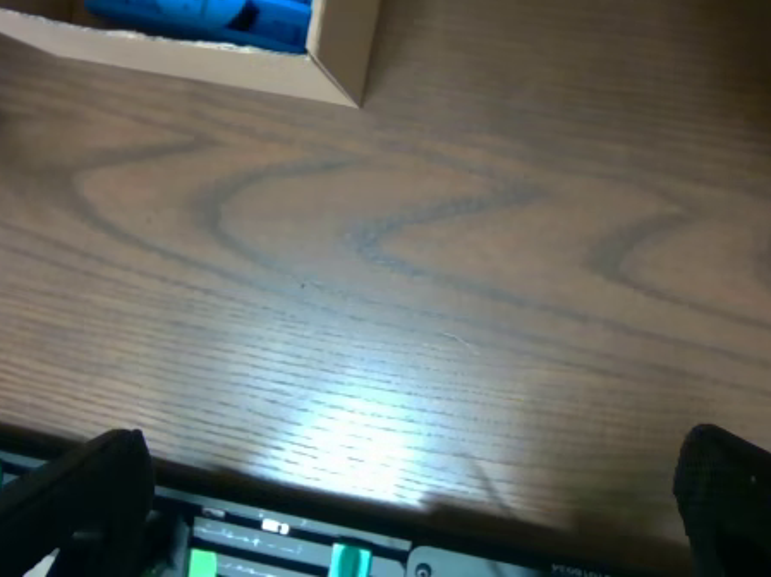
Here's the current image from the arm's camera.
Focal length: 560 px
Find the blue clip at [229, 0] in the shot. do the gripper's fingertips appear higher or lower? lower
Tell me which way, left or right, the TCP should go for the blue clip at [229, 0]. left
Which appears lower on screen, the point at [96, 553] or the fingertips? the point at [96, 553]
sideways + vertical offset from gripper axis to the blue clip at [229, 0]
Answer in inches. 3.9 inches left; 3.0 inches up
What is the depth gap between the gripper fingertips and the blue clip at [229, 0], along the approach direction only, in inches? 10.1 inches
